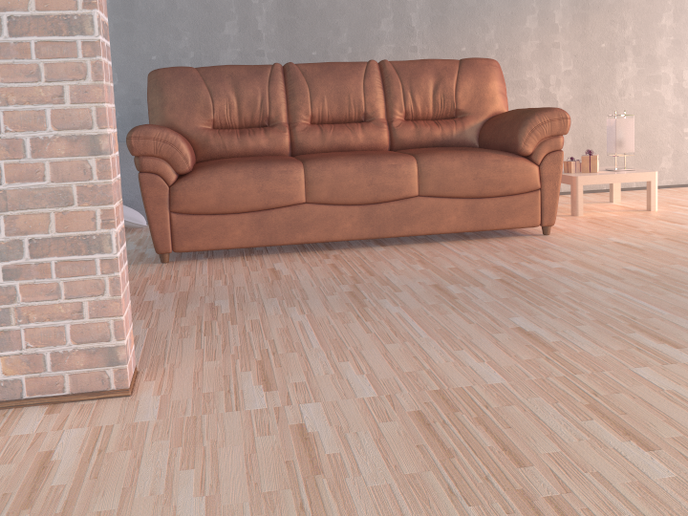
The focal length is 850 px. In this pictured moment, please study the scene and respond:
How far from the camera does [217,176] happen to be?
400 centimetres

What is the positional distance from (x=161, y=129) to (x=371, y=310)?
1.58 metres

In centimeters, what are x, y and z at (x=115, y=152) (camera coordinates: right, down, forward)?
(-58, -27, 218)

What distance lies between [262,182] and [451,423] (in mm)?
2356

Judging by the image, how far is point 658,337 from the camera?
242cm

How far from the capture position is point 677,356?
2.24 metres

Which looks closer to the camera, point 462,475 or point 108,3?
point 462,475

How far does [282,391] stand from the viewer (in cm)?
214

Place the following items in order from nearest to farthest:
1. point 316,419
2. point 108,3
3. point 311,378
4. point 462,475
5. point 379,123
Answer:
point 462,475
point 316,419
point 311,378
point 379,123
point 108,3

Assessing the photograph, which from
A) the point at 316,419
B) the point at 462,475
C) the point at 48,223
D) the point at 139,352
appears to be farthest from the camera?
the point at 139,352

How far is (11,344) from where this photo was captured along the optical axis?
83.0 inches

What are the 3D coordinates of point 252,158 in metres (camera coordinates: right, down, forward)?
(-0.47, -0.52, 4.37)

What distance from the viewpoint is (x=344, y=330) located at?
8.82 ft

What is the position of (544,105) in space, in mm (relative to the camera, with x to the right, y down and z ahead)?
(1440, -1096, 5995)

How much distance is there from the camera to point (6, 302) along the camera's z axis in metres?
2.09

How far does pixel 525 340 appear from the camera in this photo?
2.47 m

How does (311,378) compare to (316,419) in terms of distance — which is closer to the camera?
(316,419)

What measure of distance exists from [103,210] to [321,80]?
111 inches

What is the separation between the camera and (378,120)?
474 centimetres

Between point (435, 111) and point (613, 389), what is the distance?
3.05 m

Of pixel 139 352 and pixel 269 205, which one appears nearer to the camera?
pixel 139 352

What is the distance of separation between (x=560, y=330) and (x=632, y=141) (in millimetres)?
2963

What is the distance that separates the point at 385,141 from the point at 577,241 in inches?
48.3
